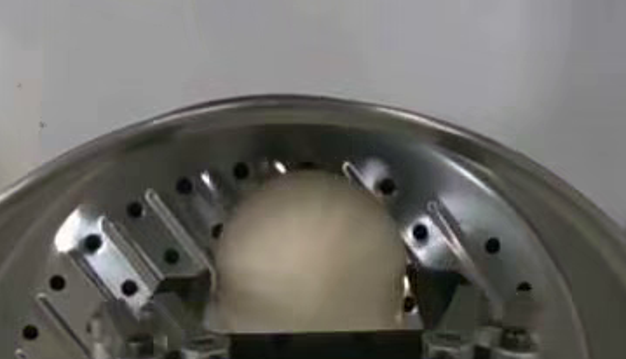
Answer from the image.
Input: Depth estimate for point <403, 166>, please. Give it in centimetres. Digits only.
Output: 24.7
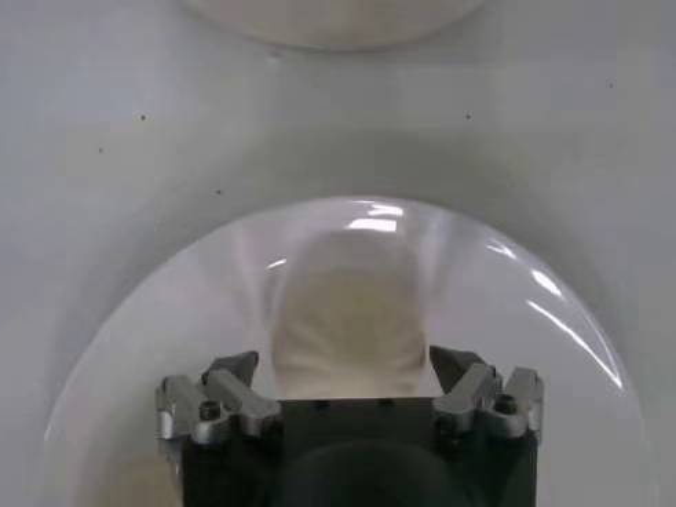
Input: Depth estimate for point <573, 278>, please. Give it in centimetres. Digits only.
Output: 27.8
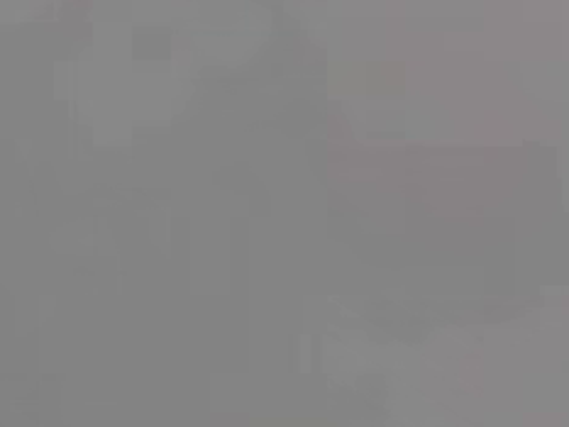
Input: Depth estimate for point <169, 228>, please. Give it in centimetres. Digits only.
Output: 60.0
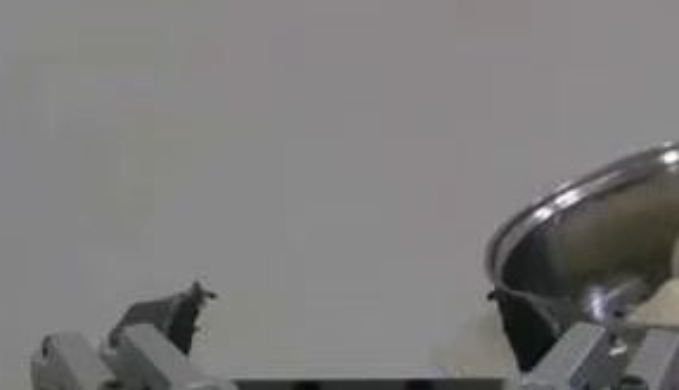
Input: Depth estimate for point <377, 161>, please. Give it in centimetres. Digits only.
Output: 63.0
